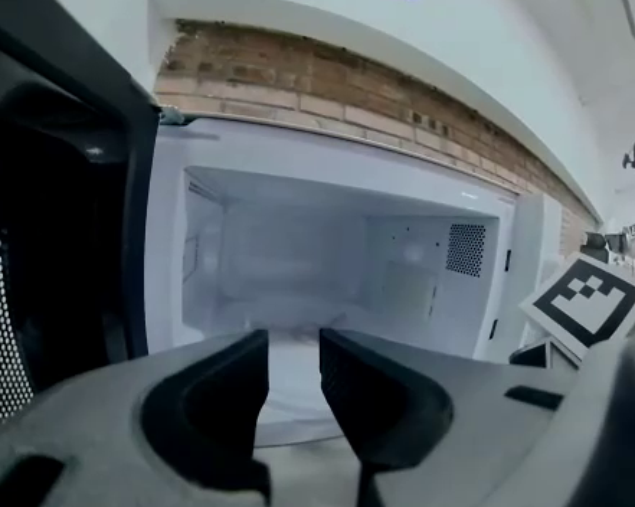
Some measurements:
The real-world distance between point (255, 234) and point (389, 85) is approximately 59 centimeters.
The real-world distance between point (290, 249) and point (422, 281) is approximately 23 centimeters.
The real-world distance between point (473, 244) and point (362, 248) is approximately 24 centimeters.
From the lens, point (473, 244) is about 22 centimeters away.
